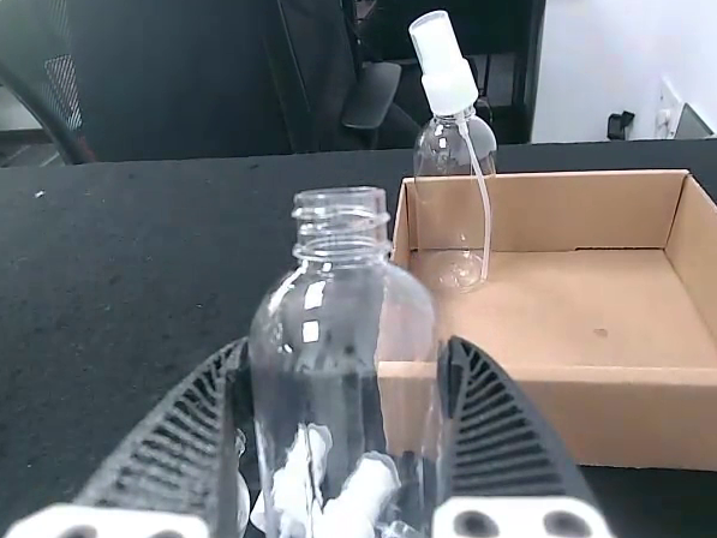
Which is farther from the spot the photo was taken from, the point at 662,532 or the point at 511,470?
the point at 662,532
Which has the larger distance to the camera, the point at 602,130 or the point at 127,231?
the point at 602,130
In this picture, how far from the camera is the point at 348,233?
11.5 cm
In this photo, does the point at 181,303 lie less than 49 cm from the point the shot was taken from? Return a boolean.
true
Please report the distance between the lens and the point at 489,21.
161.6 cm
